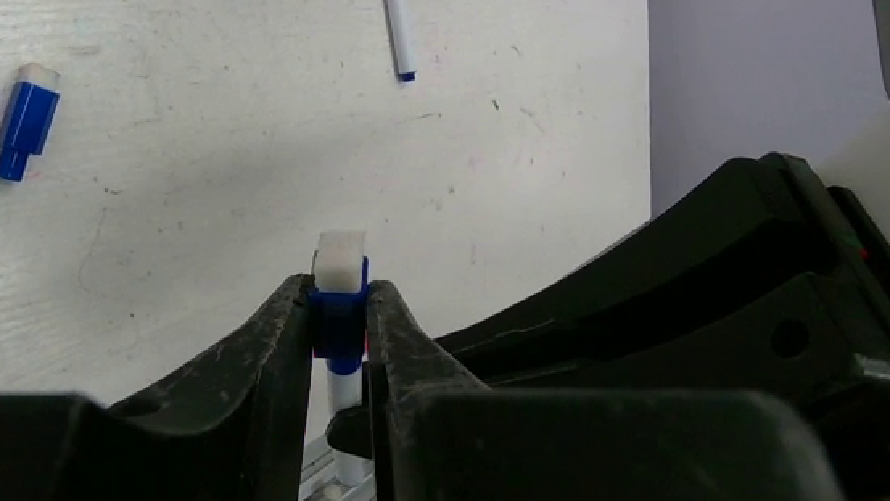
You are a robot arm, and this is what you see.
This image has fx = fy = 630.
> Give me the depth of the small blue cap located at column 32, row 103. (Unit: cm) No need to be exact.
21
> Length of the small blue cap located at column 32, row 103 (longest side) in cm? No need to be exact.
3
